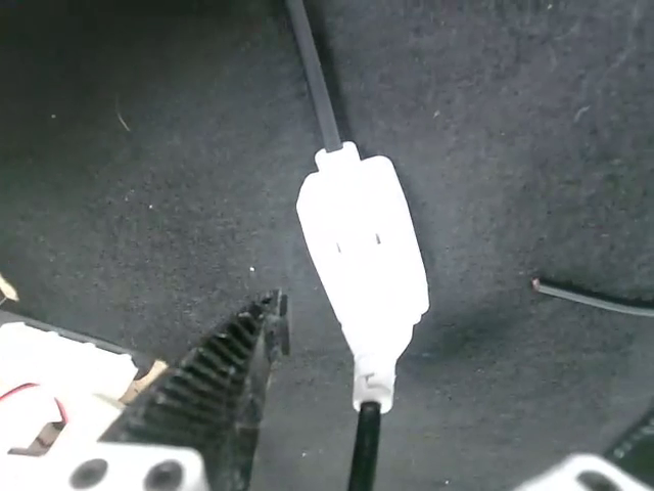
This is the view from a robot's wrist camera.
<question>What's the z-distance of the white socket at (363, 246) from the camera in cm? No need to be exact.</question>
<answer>14 cm.</answer>
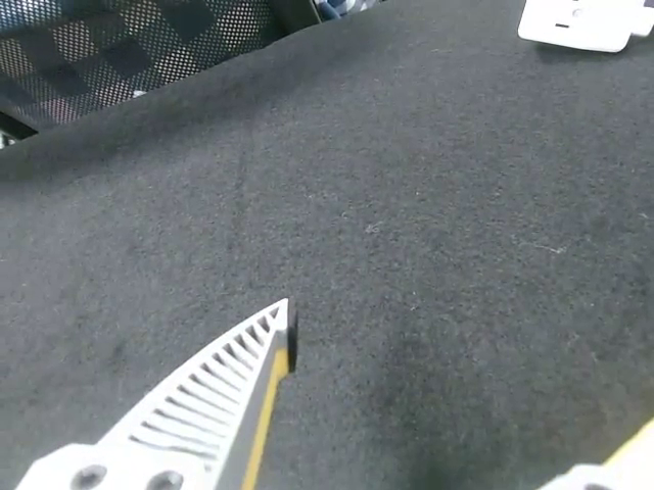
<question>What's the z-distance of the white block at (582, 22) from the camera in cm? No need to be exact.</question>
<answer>22 cm.</answer>
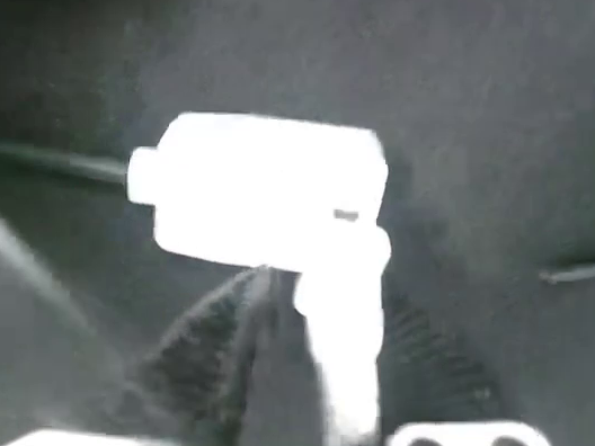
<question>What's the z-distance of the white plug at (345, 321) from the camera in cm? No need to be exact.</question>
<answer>11 cm.</answer>
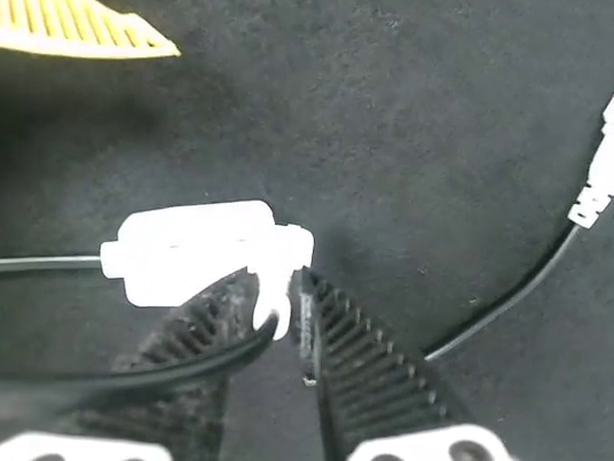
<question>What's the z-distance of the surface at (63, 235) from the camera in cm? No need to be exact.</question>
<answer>18 cm.</answer>
